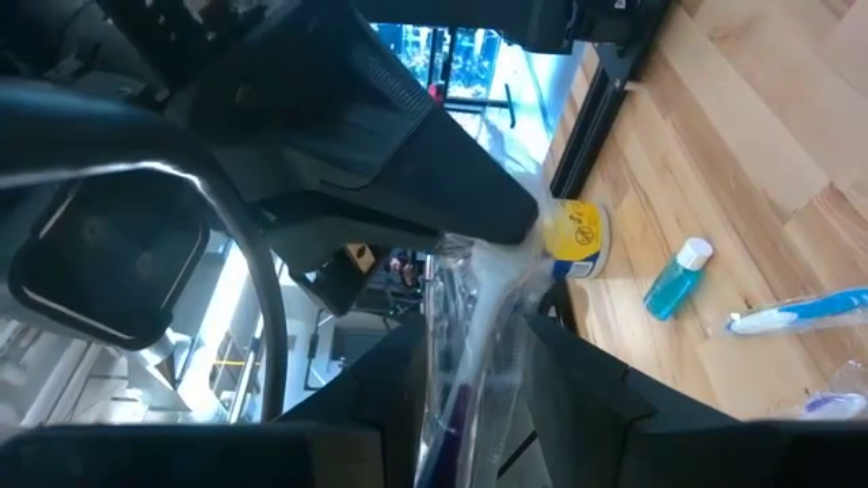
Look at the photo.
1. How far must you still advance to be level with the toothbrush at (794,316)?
15.9 cm
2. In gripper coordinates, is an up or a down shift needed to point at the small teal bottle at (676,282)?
Down
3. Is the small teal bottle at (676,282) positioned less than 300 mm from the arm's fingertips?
No
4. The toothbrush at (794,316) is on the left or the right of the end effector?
Right
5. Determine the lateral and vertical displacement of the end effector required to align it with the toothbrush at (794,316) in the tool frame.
Right by 22.5 cm; down by 8.5 cm
